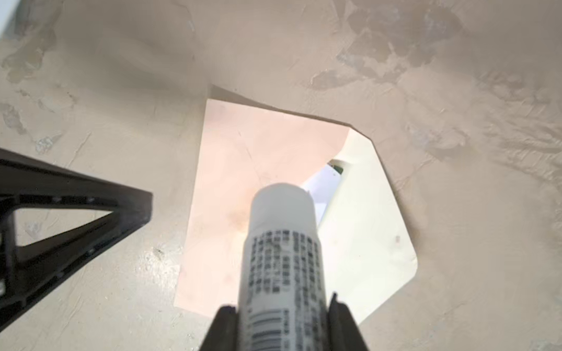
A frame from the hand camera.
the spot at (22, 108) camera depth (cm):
30
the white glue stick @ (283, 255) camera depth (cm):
9
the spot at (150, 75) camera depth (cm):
28
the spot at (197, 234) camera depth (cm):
29
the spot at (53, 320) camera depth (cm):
32
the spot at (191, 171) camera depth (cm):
29
